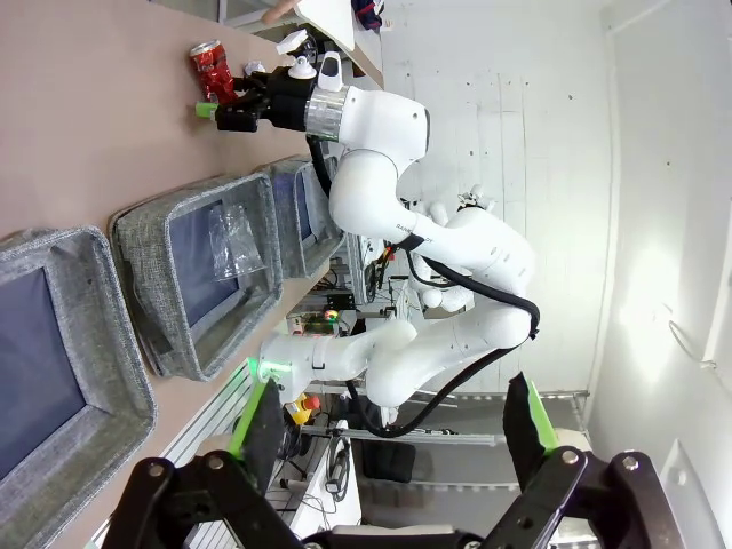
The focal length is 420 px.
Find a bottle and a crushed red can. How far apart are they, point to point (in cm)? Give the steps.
Bottle: at (299, 408), depth: about 113.9 cm
Crushed red can: at (209, 54), depth: about 51.3 cm
Difference in the image plane: about 69.6 cm
Depth difference = 113.9 - 51.3 = 62.6 cm
Distance = sqrt(difference in the image plane^2 + depth difference^2) = sqrt(69.6^2 + 62.6^2) = 93.6 cm
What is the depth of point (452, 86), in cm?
330.2
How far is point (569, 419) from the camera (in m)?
3.780
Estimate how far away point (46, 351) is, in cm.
31.7
